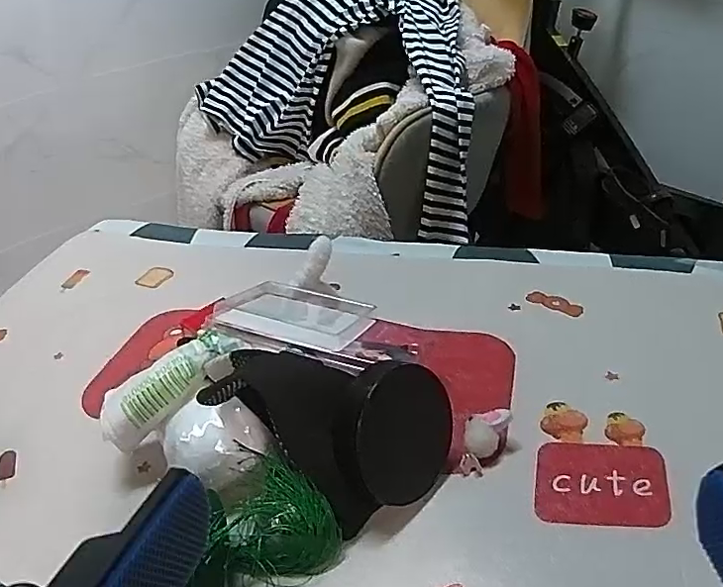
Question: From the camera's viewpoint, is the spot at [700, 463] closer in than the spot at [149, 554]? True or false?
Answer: False.

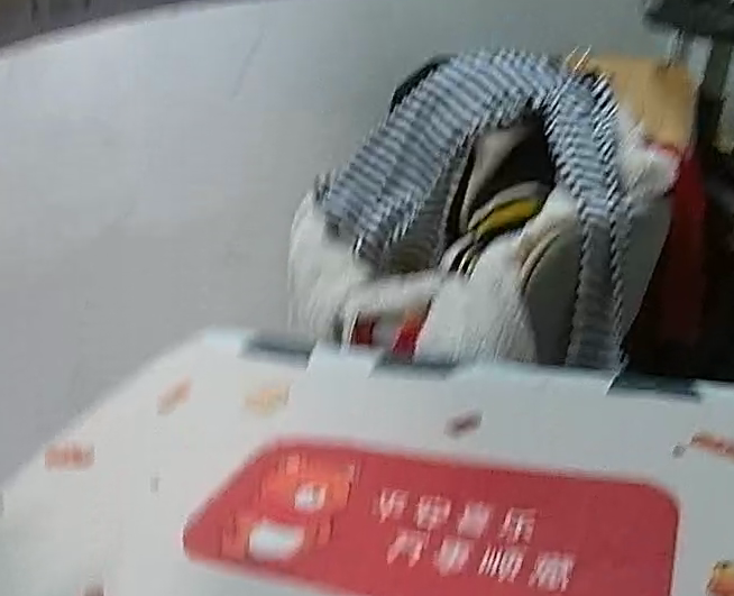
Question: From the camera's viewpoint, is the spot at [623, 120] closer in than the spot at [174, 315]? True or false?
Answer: True.

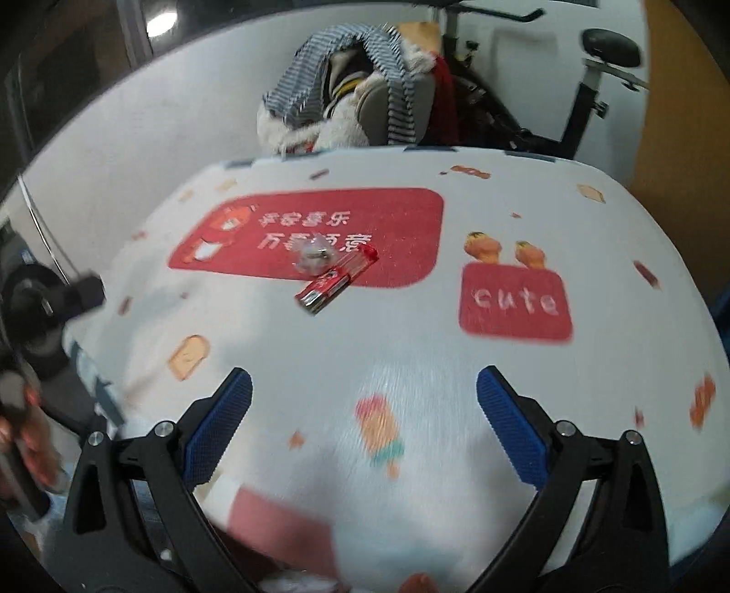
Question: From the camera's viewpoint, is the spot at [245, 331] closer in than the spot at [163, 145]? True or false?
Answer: True.

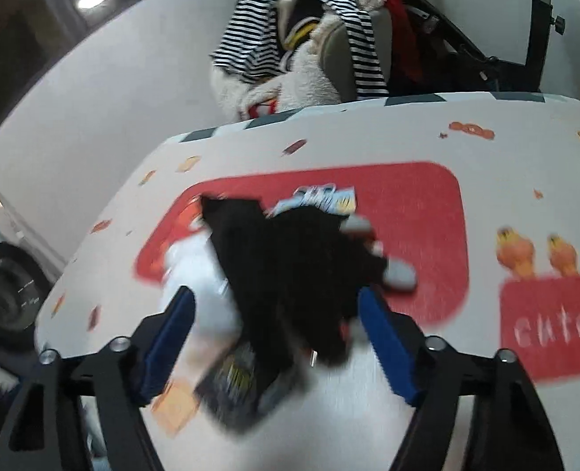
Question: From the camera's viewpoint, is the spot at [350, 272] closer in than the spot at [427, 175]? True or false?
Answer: True.

